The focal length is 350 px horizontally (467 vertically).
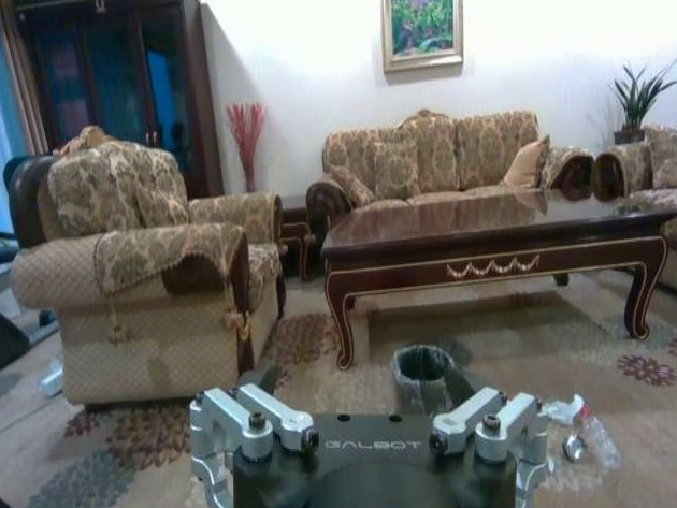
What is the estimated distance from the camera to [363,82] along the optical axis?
3522 millimetres

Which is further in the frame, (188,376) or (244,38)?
(244,38)

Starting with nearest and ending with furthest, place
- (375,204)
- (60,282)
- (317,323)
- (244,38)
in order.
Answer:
1. (60,282)
2. (317,323)
3. (375,204)
4. (244,38)

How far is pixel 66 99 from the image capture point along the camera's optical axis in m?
3.336

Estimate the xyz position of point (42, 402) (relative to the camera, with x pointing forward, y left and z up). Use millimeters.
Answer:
(1885, 1596, -600)

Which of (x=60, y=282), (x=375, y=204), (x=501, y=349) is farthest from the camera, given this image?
(x=375, y=204)

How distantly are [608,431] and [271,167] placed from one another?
320.3 centimetres

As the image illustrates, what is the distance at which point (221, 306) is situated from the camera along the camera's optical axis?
160.6 centimetres

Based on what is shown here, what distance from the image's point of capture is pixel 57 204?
154.6cm

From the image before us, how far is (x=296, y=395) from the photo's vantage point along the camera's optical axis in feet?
5.542

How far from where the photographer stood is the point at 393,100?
3.536 m

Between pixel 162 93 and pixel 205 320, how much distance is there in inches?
95.52

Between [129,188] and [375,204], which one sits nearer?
[129,188]

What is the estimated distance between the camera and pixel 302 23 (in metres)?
3.460

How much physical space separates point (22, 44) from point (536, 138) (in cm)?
479.3

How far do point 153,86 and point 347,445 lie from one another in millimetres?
3839

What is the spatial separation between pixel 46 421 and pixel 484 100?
3.848m

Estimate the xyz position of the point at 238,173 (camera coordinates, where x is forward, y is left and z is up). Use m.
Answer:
(3.733, 1.071, 0.649)

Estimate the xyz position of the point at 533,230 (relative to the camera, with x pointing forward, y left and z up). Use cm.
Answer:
(163.5, -92.9, 8.6)

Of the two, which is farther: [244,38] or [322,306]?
[244,38]

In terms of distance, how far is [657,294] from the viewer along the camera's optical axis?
2086 millimetres

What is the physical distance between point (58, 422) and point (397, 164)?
8.883 ft

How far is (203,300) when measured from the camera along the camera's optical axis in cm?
159.7
